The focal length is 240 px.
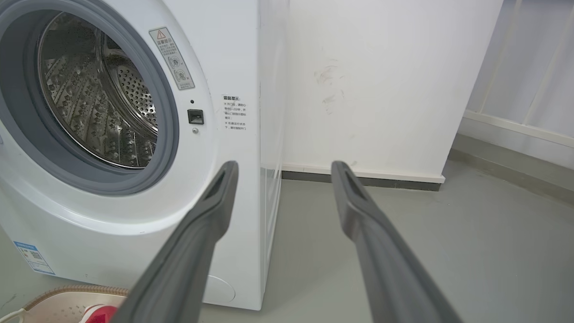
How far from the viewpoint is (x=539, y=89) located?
1126 mm

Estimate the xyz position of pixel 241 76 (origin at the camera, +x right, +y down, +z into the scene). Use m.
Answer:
(-0.058, -0.109, 0.298)

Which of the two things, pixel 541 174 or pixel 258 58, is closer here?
pixel 258 58

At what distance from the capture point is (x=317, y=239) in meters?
0.79

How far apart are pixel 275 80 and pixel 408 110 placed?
0.65 metres

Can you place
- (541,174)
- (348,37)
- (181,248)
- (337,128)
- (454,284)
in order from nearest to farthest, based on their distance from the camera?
(181,248) < (454,284) < (348,37) < (337,128) < (541,174)

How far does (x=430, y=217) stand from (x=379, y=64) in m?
0.60

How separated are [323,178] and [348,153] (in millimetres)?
163

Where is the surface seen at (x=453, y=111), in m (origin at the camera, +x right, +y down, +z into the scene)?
(0.621, -0.189, 0.887)

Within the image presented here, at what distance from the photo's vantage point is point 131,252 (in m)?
0.49

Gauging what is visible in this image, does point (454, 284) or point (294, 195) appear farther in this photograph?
point (294, 195)

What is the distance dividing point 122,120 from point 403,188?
109.4 centimetres

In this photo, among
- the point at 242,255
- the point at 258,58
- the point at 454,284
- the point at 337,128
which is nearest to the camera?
the point at 258,58

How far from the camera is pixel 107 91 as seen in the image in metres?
0.68

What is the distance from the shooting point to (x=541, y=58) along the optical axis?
3.601ft

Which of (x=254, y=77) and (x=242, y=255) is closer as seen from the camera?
(x=254, y=77)

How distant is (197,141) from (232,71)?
132 mm

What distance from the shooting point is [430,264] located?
0.70m

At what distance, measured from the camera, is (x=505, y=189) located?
3.525ft

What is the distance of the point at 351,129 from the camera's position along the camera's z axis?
3.143 feet

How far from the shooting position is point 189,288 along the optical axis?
6.4cm

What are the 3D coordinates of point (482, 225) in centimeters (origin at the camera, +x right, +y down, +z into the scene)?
(71.3, 23.3, 87.0)

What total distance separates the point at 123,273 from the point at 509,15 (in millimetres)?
1862
